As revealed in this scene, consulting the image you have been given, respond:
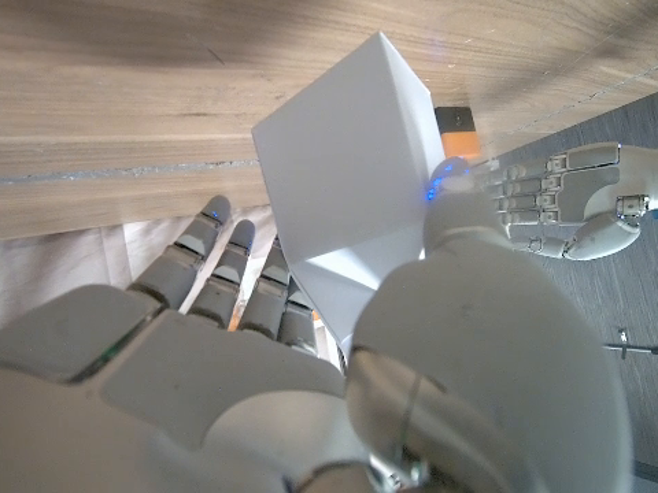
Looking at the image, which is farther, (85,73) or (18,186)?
(18,186)

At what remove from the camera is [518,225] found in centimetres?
49.6

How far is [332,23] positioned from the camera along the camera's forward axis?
0.214 meters

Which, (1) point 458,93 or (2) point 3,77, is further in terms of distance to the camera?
(1) point 458,93

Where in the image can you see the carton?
(355, 167)

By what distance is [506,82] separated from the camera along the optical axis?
0.411 meters

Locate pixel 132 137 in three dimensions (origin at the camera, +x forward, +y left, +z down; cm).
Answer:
(26.9, 18.4, -9.4)

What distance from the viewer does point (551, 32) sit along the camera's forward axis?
32.0cm

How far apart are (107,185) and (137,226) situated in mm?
223

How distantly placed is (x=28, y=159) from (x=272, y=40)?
0.793 ft

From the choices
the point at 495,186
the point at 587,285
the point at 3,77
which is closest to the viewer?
the point at 3,77

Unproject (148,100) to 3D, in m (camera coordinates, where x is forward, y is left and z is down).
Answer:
(0.226, 0.140, -0.105)

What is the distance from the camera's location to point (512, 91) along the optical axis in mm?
446

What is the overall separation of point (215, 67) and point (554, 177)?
42.4cm

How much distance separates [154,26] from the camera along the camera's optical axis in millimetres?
168

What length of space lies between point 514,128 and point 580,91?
0.123 m

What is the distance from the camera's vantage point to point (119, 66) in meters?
0.186

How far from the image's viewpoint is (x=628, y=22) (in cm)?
34.9
